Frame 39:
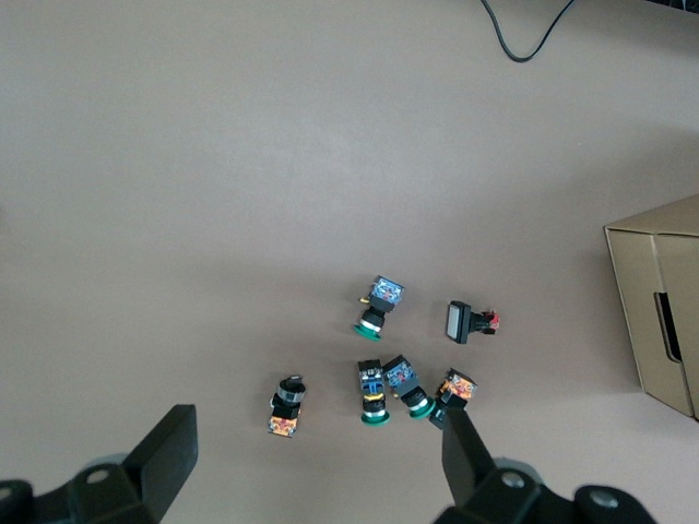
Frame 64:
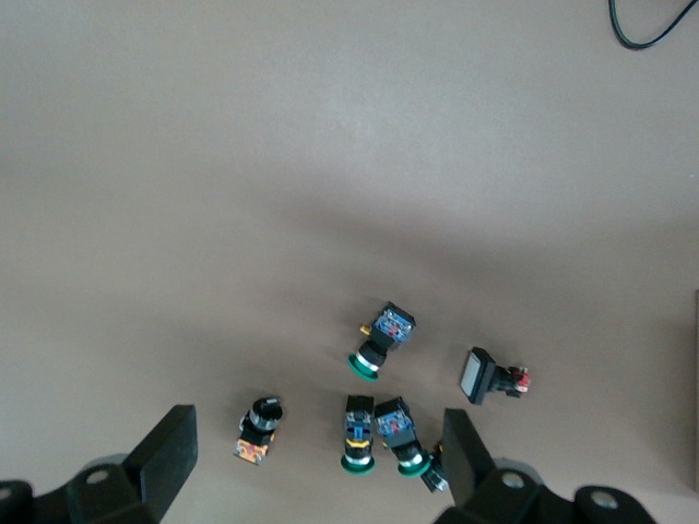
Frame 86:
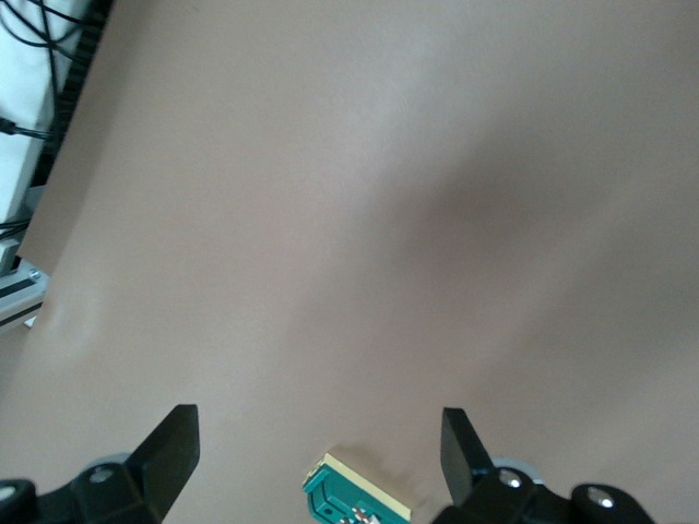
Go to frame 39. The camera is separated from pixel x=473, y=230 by 55 cm.
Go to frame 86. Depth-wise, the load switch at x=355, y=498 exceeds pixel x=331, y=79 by 10 cm.
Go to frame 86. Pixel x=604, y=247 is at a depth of 35 cm.
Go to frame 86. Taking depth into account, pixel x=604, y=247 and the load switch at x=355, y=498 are 35 cm apart.
